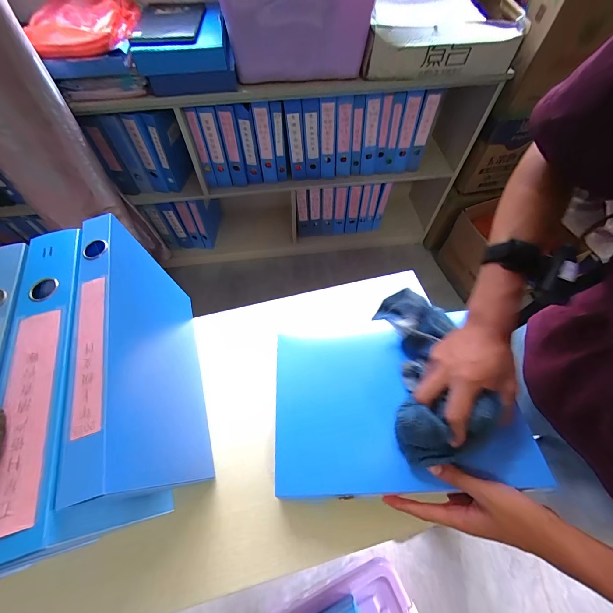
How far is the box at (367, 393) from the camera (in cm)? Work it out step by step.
Edge pixels: (274, 490), (555, 478)
Actual span: about 40.0 cm
Apparent span = sqrt((555 - 274)^2 + (490 - 478)^2) = 281 px
Focal length: about 300 px
Distance from the camera = focal length * actual span / apparent span = 300 * 40.0 / 281 = 42.7 cm
